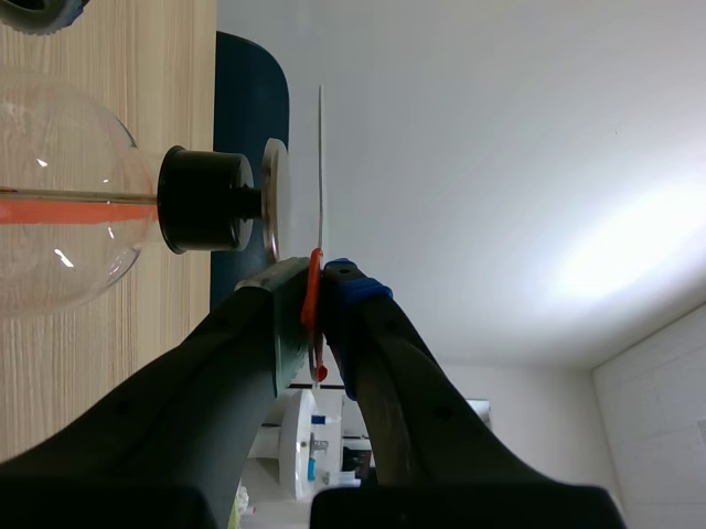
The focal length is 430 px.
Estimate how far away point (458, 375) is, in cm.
257.1
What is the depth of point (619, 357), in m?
2.354
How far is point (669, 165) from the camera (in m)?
1.228
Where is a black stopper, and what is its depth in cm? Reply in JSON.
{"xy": [210, 201], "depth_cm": 14.3}
